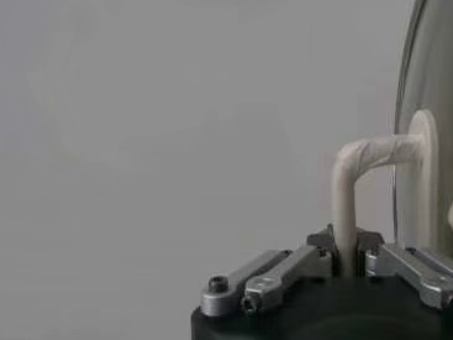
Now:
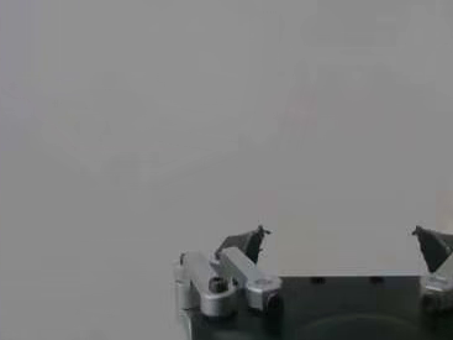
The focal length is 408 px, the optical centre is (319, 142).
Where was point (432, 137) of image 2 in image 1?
[371, 99]
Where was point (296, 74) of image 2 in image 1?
[196, 76]
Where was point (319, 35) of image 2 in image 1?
[207, 22]
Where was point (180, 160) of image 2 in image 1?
[98, 210]
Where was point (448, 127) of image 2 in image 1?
[386, 83]
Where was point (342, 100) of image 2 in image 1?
[257, 89]
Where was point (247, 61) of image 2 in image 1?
[135, 78]
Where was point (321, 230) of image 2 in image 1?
[277, 237]
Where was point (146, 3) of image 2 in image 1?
out of view
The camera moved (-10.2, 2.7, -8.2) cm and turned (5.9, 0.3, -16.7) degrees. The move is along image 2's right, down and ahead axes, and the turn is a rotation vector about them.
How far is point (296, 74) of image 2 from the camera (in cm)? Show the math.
Same point in image 1: (196, 76)
Lens distortion: small
With the camera's turn undone = (196, 76) rotated by (-5.9, -0.3, 16.7) degrees = (213, 86)
Parallax in x = 213 - 296 = -83 px
Pixels from centre = 213 - 319 = -106 px
Depth = (focal length × move right - pixels from centre × move ahead) / parallax = (408 × (-10.2) - (-106) × (-8.2)) / (-83) = (-4161.6 - 869.2) / (-83) = -5030.8 / (-83) = 60.6 cm
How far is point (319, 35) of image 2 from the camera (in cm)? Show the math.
Same point in image 1: (207, 22)
Lens distortion: small
With the camera's turn undone = (207, 22) rotated by (-5.9, -0.3, 16.7) degrees = (240, 39)
Parallax in x = 240 - 319 = -79 px
Pixels from centre = 240 - 319 = -79 px
Depth = (focal length × move right - pixels from centre × move ahead) / parallax = (408 × (-10.2) - (-79) × (-8.2)) / (-79) = (-4161.6 - 647.8) / (-79) = -4809.4 / (-79) = 60.9 cm
